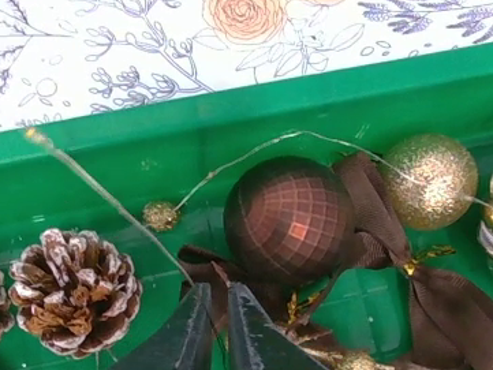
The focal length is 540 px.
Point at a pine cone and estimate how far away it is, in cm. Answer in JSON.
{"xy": [75, 290], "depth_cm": 17.7}
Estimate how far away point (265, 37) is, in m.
0.245
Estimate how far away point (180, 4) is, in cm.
24.7
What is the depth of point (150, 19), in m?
0.245
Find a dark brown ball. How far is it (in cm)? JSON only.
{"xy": [288, 215], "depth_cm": 18.3}
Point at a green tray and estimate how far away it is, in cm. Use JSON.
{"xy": [492, 96], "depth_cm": 19.5}
